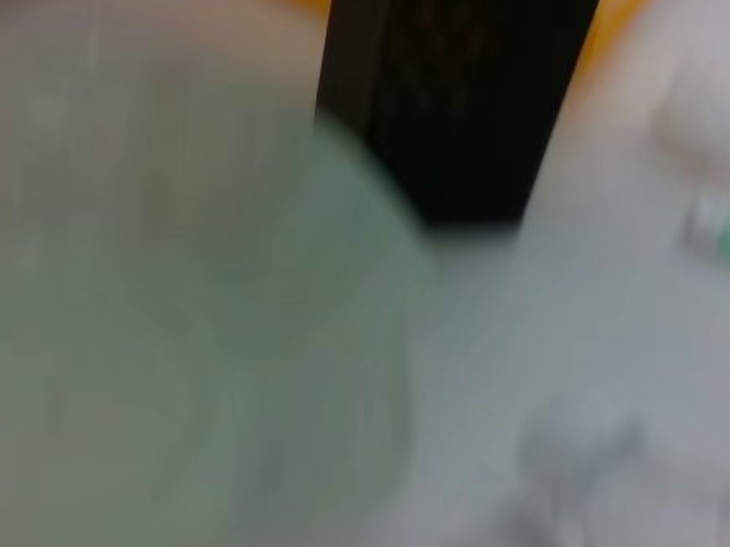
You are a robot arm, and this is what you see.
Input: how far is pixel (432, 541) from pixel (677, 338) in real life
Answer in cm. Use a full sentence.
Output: The estimated distance from pixel (432, 541) to pixel (677, 338) is 13.2 centimetres.
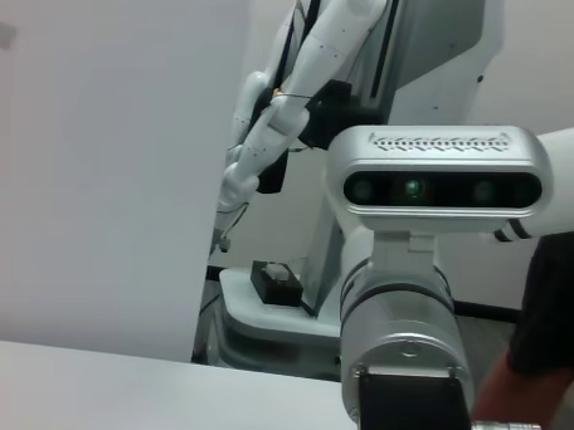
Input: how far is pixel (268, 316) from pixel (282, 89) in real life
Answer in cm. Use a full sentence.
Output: The estimated distance from pixel (268, 316) to pixel (282, 89) is 59.6 centimetres.
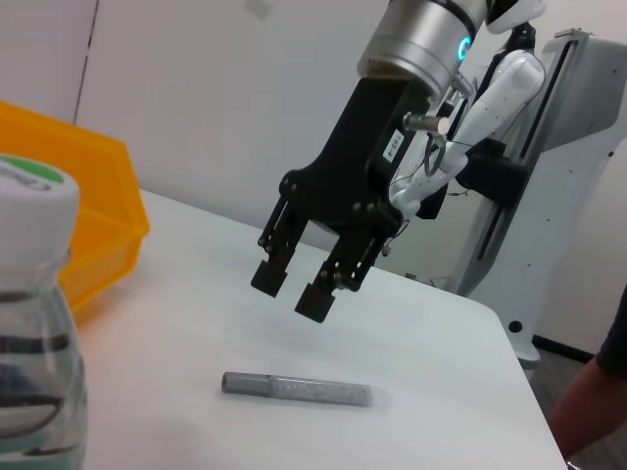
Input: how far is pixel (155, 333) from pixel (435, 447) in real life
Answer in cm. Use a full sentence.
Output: The estimated distance from pixel (155, 333) to pixel (435, 447) is 21.8 centimetres.
